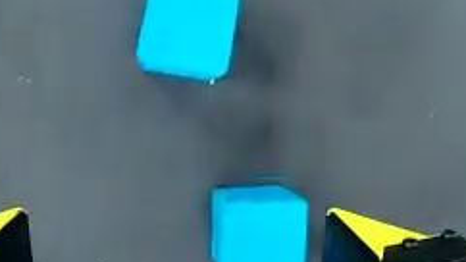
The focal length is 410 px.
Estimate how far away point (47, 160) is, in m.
0.153
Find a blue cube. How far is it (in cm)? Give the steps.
Pixel: (189, 14)
Opposite edges: (143, 21), (234, 36)
Size in the image = sqrt((234 - 143)^2 + (36 - 21)^2) = 92 px
Actual size: about 3.0 cm
Depth = focal length * actual size / size in the image = 410 * 3.0 / 92 = 13.4 cm
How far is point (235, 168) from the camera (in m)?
0.156
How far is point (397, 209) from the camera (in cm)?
15.6
